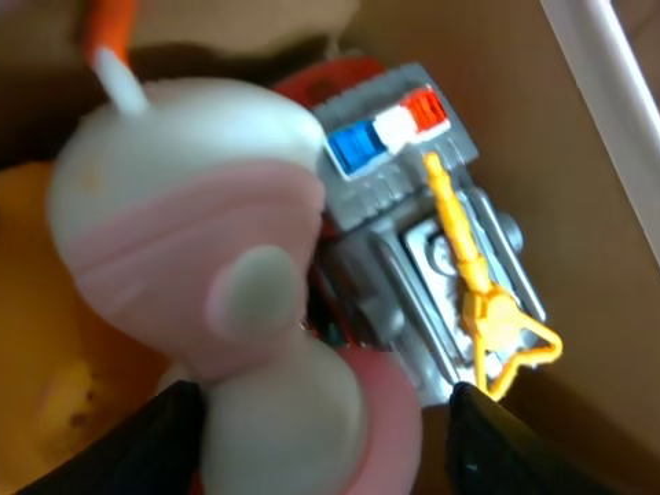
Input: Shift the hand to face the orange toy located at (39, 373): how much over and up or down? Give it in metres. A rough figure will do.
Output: left by 0.06 m and up by 0.00 m
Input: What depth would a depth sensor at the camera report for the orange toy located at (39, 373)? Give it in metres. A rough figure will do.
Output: 0.10 m
